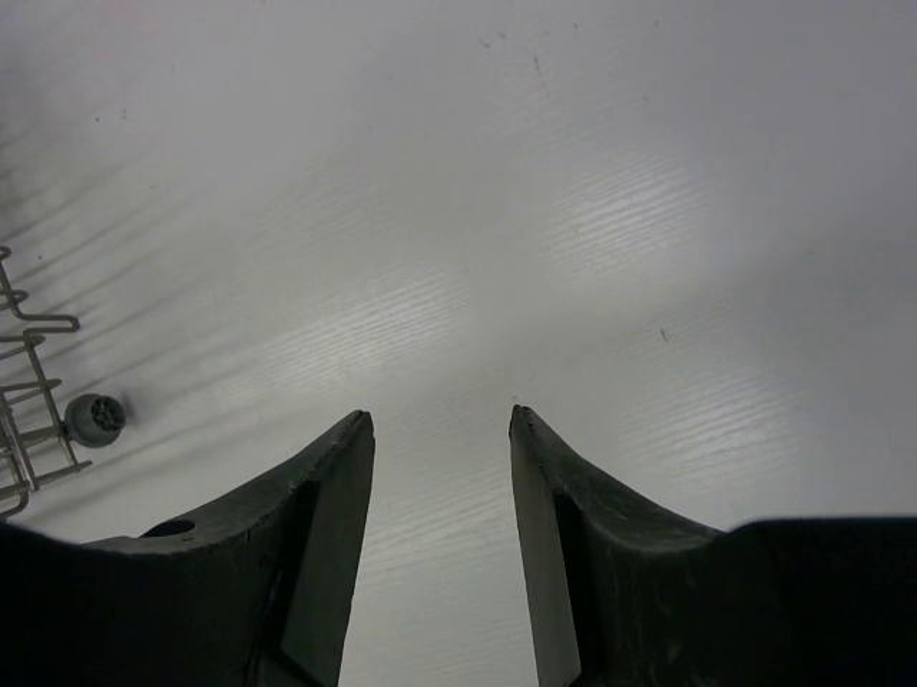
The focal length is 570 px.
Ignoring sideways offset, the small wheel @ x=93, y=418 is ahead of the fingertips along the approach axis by 11.2 cm.
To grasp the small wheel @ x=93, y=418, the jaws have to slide left.
